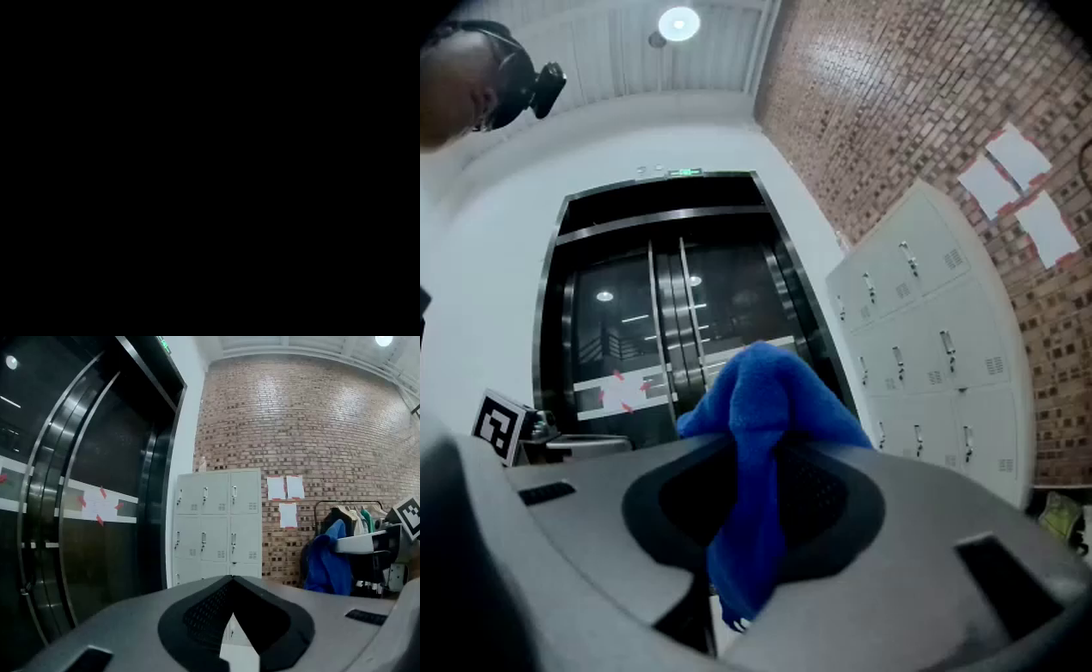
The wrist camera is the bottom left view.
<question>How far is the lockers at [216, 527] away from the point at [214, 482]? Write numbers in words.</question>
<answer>forty-five centimetres</answer>
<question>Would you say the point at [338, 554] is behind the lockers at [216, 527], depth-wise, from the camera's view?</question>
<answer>no</answer>
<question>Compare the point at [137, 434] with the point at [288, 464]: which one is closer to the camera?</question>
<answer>the point at [137, 434]</answer>
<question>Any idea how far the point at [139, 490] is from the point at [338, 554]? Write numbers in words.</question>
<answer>one hundred fifty centimetres</answer>
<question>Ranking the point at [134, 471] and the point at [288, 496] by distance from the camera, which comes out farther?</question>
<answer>the point at [288, 496]</answer>
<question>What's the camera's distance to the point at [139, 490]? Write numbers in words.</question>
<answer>one hundred thirty centimetres</answer>
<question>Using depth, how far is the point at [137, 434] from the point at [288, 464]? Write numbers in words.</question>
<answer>one hundred eighty-four centimetres</answer>
